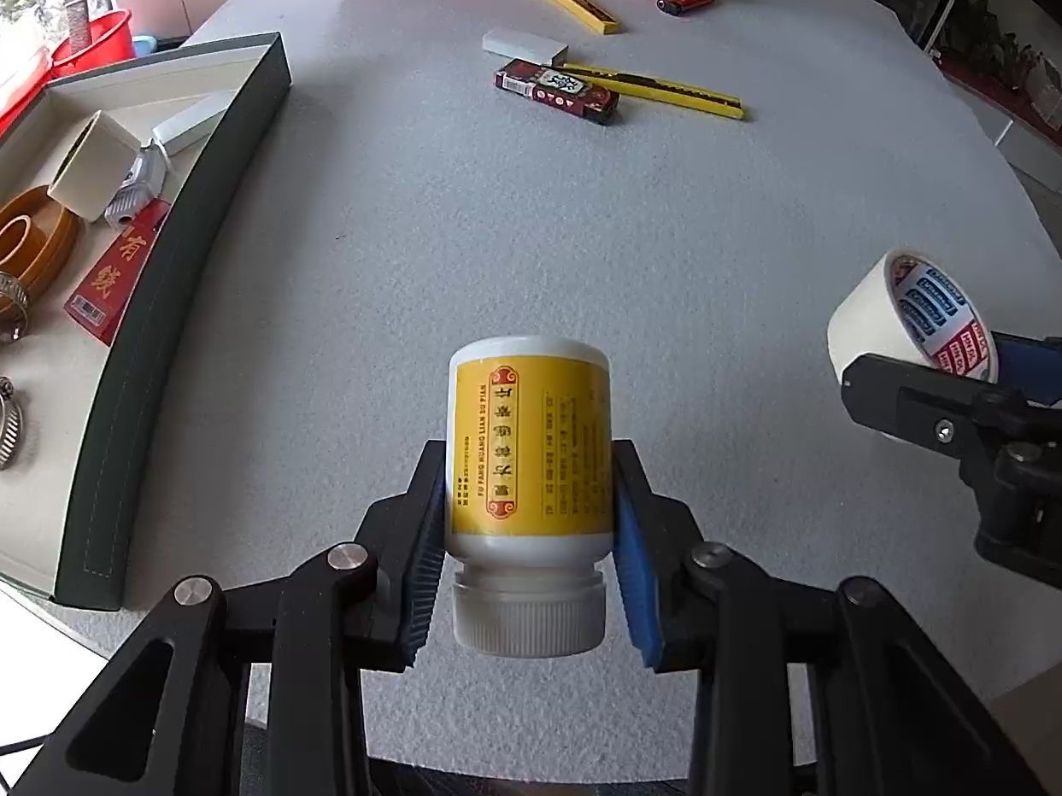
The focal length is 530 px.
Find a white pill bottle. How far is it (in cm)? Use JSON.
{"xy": [530, 469], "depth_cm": 9.1}
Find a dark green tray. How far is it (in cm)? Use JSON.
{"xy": [114, 426], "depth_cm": 12.8}
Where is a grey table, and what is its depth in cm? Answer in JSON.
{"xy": [455, 255], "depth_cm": 20.8}
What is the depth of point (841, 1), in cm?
47.6
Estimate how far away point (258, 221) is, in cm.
20.9
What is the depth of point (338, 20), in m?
0.32
